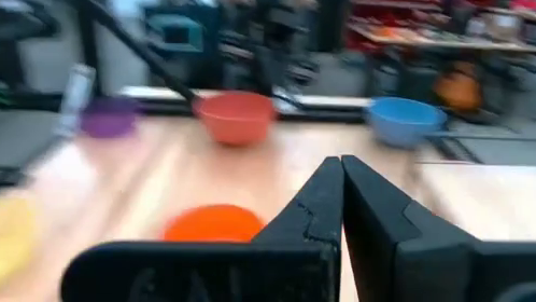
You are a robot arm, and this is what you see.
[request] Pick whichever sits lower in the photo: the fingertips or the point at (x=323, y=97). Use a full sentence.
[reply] In the photo, the fingertips appear lower than the point at (x=323, y=97).
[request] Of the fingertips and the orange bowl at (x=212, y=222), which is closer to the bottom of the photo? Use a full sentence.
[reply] The orange bowl at (x=212, y=222) is nearer the bottom of the photo than the fingertips.
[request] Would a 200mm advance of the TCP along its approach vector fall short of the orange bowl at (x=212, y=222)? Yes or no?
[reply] Yes
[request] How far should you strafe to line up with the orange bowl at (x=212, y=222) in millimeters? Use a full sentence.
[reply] To line the gripper up with the orange bowl at (x=212, y=222), it needs to move 121mm left.
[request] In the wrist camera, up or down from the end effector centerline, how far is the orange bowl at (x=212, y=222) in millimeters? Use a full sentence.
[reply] Measured in the wrist cam image, the orange bowl at (x=212, y=222)'s vertical distance from the end effector's aim line is 217mm down.
